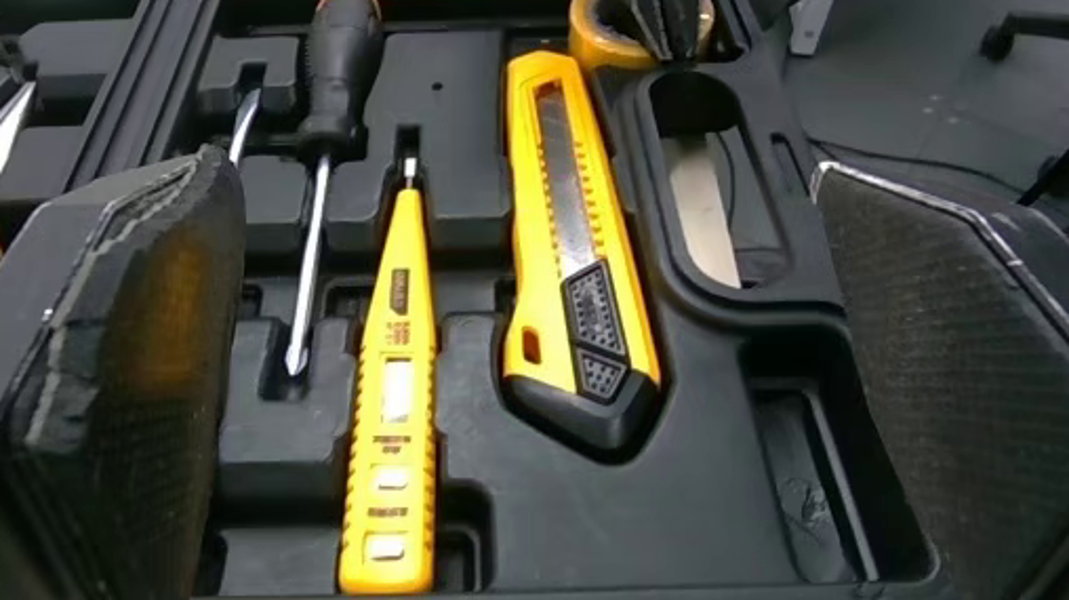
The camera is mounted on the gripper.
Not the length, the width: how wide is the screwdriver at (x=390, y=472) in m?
0.017 m
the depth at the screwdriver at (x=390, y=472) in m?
0.180 m
